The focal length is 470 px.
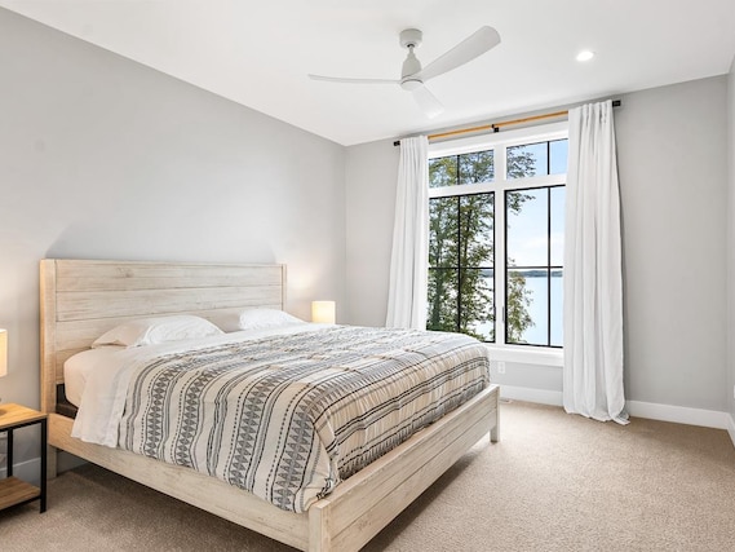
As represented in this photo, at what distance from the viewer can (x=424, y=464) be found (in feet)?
7.64

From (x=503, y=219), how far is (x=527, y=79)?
136 centimetres

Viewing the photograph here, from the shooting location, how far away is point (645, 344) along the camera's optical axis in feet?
12.3

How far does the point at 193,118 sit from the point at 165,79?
1.07 ft

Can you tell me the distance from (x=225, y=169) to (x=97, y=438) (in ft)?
7.83

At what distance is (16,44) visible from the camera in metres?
2.76

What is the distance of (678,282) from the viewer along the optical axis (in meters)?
3.64

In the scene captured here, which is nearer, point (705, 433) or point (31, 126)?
point (31, 126)

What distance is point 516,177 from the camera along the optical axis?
4.49 meters

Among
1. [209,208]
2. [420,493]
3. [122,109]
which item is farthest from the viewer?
[209,208]

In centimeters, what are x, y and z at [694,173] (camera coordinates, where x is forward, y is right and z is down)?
(357, 256, -80)

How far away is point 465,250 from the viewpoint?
479cm

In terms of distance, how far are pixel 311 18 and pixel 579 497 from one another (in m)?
3.10

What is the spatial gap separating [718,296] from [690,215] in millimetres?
661

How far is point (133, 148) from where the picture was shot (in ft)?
10.9

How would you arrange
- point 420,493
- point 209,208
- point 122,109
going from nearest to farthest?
point 420,493 < point 122,109 < point 209,208

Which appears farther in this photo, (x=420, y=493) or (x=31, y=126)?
(x=31, y=126)

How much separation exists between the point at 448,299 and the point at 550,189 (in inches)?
58.1

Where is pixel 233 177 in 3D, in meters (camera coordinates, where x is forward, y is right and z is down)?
(4.09, -1.16, -0.85)

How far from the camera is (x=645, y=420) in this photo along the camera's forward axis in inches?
145

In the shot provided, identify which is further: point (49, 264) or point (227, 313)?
point (227, 313)

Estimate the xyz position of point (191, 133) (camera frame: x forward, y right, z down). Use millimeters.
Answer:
(3740, -1385, -1123)

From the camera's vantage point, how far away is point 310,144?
4964 mm
